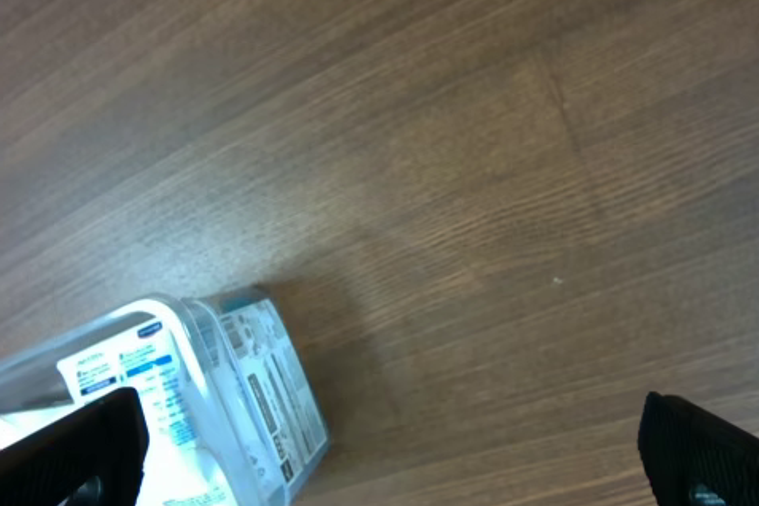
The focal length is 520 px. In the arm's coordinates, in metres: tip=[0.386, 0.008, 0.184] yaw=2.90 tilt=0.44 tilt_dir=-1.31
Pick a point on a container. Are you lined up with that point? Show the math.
Container: pixel (204, 354)
Where the gripper would land: (485, 275)
Offset right in the picture ≈ -0.124 m
Offset up in the picture ≈ -0.032 m
Picture right, in the arm's axes = (cos(yaw), sin(yaw)) = (cos(2.90), sin(2.90)) = (-0.971, 0.239)
Picture up, in the arm's axes = (-sin(yaw), cos(yaw)) = (-0.239, -0.971)
Move = offset right · picture right + offset up · picture up = -0.124 · (-0.971, 0.239) + (-0.032) · (-0.239, -0.971) = (0.128, 0.001) m
Target = tip + move = (0.386, 0.008) + (0.128, 0.001) = (0.514, 0.009) m
Distance to move = √(0.128² + 0.001²) = 0.128 m
Lined up (within 0.02 m)? 0.128 ≥ 0.02, so no
